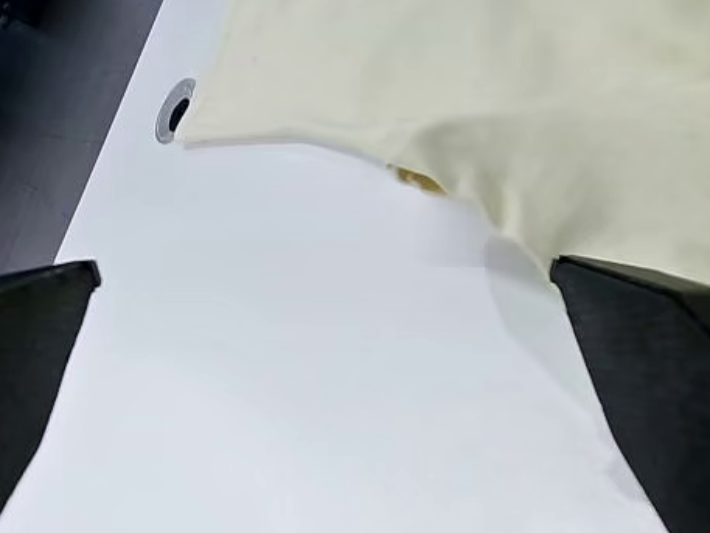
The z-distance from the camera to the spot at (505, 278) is 184 millimeters.
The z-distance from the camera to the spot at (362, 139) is 254 millimeters.
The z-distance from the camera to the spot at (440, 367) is 191 millimeters.
